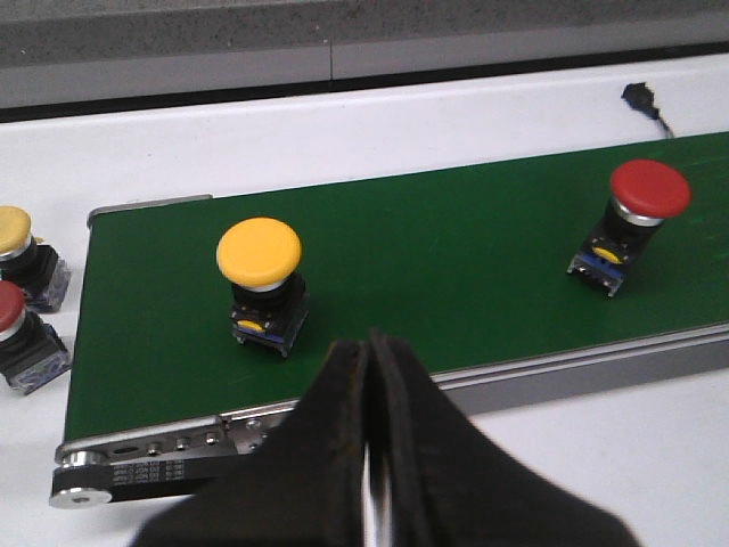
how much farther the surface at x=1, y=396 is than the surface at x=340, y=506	29.5 cm.
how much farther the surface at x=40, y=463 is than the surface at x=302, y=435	25.6 cm.
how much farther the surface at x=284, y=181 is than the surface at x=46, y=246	9.1 cm.
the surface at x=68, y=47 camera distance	46.2 cm.
